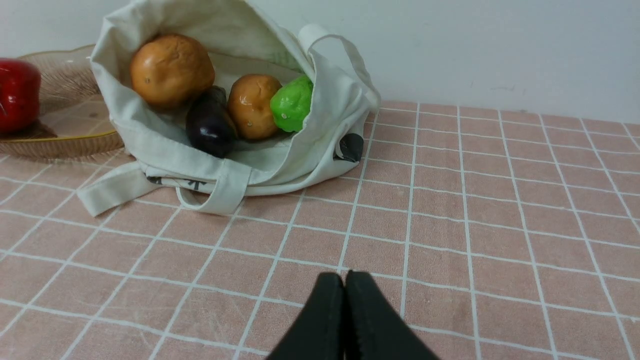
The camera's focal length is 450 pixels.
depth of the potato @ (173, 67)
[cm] 40.6
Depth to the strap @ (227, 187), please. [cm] 35.2
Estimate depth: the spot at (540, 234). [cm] 37.6
